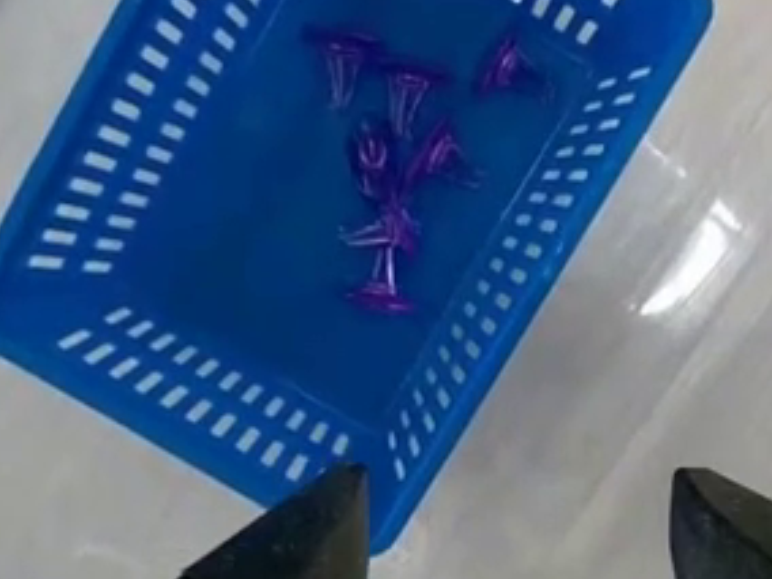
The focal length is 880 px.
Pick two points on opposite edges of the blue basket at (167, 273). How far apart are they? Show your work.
Real size ~ 11.2 cm
Opposite edges: (108, 22), (556, 278)
Apparent size = sqrt((556 - 108)**2 + (278 - 22)**2) = 516 px
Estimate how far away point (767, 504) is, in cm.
9.4
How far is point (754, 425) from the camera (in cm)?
26.1
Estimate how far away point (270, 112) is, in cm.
24.4
